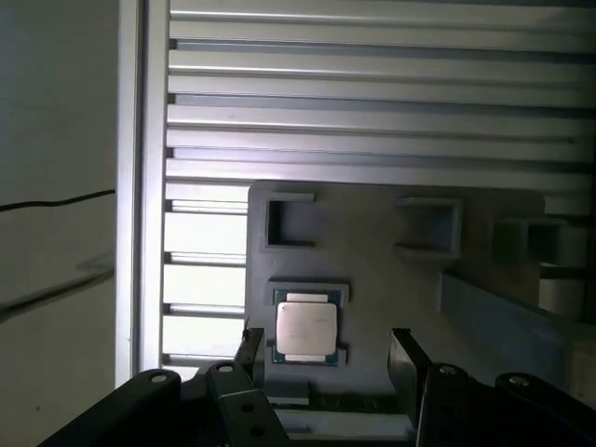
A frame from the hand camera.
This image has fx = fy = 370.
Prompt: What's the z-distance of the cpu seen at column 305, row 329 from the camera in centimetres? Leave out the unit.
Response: 25.8

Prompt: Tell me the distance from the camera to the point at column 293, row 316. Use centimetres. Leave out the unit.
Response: 25.8

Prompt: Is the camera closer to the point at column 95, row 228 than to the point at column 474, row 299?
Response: no

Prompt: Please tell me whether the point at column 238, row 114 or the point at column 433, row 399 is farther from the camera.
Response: point at column 238, row 114

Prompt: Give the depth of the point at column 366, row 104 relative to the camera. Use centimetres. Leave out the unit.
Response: 27.0

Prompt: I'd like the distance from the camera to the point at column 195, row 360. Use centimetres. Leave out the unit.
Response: 28.4

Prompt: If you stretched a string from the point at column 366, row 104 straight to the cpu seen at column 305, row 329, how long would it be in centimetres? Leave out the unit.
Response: 16.8

